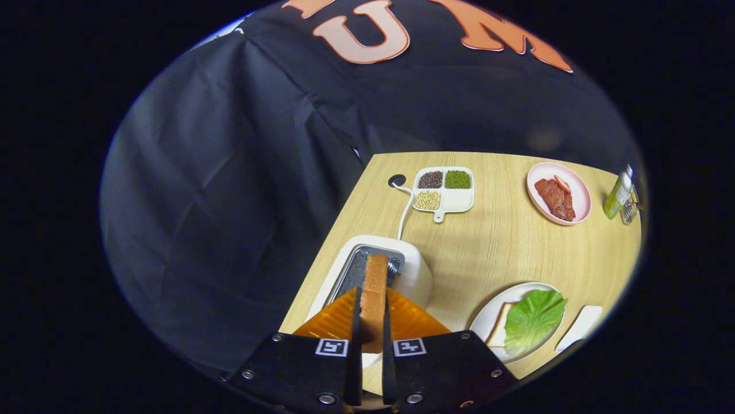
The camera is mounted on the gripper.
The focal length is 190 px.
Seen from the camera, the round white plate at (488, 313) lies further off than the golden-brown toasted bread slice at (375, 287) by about 4.4in.
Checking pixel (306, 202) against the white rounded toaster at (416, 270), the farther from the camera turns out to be pixel (306, 202).
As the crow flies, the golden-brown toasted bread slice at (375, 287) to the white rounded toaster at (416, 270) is 3.8in.
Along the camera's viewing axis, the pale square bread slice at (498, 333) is 8.0in out.
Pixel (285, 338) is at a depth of 2.5in.
